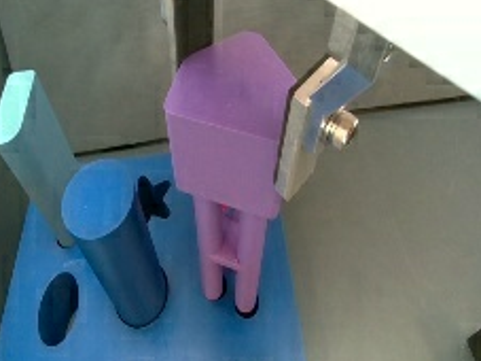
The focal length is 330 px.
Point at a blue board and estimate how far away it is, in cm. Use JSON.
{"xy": [62, 351], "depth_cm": 24.7}
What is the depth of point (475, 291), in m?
0.30
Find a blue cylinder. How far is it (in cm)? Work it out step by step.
Position in the image: (102, 213)
Opposite edges: (83, 254), (150, 234)
Size in the image = sqrt((150 - 83)**2 + (254 - 234)**2) = 70 px
Actual size ~ 4.0 cm
Distance from the camera = focal length * actual size / size in the image = 330 * 4.0 / 70 = 18.9 cm
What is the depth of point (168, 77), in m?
0.38
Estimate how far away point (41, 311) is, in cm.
26.4
